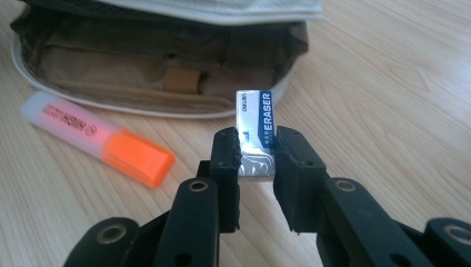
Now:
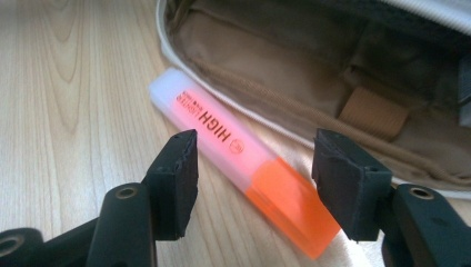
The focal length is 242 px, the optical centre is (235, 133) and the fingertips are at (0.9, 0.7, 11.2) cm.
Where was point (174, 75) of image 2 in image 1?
[39, 95]
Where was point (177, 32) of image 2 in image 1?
[39, 66]
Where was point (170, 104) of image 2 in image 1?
[37, 116]
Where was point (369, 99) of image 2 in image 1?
[177, 72]
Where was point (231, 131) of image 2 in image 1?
[86, 122]
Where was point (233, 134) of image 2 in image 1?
[88, 123]
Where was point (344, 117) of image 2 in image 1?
[167, 88]
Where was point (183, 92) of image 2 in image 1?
[47, 105]
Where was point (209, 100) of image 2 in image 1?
[67, 105]
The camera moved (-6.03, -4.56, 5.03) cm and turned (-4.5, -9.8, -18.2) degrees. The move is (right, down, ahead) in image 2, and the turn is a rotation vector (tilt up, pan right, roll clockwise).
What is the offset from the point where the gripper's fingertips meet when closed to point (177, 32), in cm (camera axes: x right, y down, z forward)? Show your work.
Match in image 1: (39, 66)
Lens distortion: small
With the camera's turn undone = (39, 66) rotated by (4.5, 9.8, 18.2) degrees = (124, 5)
Parallax in x = 124 − 177 = -53 px
Pixels from centre = 124 − 235 = -111 px
Depth = (focal length × move right − pixels from centre × move ahead) / parallax = (242 × (-6.03) − (-111) × 5.03) / (-53) = (-1459.26 − (-558.33)) / (-53) = -900.93 / (-53) = 17.0 cm
Right of the camera = (x − centre x) × depth / focal length = (177 − 235) × 17.0 / 242 = -4.1 cm
Down from the camera = (y − centre y) × depth / focal length = (32 − 133) × 17.0 / 242 = -7.1 cm
Offset = (right, down, depth) − fingertips = (-4.1, -7.1, 17.0) − (0.9, 0.7, 11.2) = (-5.0, -7.8, 5.8) cm
Between the fingers? no
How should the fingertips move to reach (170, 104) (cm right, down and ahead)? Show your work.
Match in image 1: (37, 116)
Lens distortion: small
With the camera's turn undone = (37, 116) rotated by (4.5, 9.8, 18.2) degrees = (111, 50)
Parallax in x = 111 − 170 = -59 px
Pixels from centre = 111 − 235 = -124 px
Depth = (focal length × move right − pixels from centre × move ahead) / parallax = (242 × (-6.03) − (-124) × 5.03) / (-59) = (-1459.26 − (-623.72)) / (-59) = -835.54 / (-59) = 14.2 cm
Right of the camera = (x − centre x) × depth / focal length = (170 − 235) × 14.2 / 242 = -3.8 cm
Down from the camera = (y − centre y) × depth / focal length = (104 − 133) × 14.2 / 242 = -1.7 cm
Offset = (right, down, depth) − fingertips = (-3.8, -1.7, 14.2) − (0.9, 0.7, 11.2) = (-4.7, -2.4, 3.0) cm
Between the fingers? no
